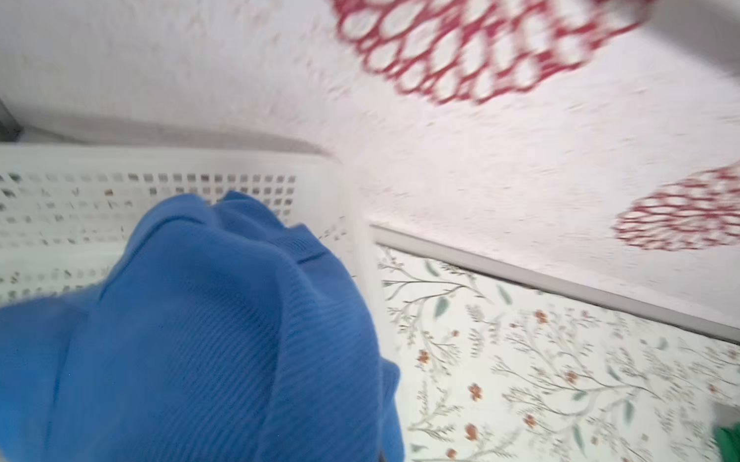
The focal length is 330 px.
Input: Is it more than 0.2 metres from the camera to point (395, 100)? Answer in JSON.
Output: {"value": true}
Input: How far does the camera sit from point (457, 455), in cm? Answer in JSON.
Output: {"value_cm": 34.2}
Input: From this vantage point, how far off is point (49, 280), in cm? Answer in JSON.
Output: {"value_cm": 27.0}
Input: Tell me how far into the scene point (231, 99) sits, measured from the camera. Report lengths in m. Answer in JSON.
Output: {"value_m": 0.297}
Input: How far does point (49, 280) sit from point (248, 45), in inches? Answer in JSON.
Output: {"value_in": 10.2}
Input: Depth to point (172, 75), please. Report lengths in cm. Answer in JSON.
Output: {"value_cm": 28.0}
